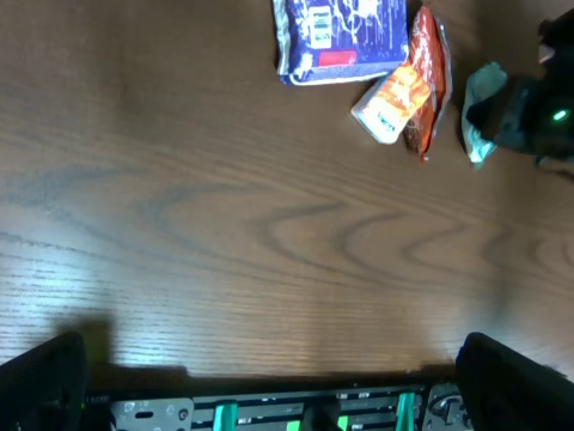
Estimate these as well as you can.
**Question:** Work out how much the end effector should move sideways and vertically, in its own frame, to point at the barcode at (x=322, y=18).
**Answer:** 4.6 centimetres right and 7.9 centimetres up

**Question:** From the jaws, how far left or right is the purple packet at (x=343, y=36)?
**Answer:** 6.6 centimetres right

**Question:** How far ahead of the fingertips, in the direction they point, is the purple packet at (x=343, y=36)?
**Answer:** 31.2 centimetres

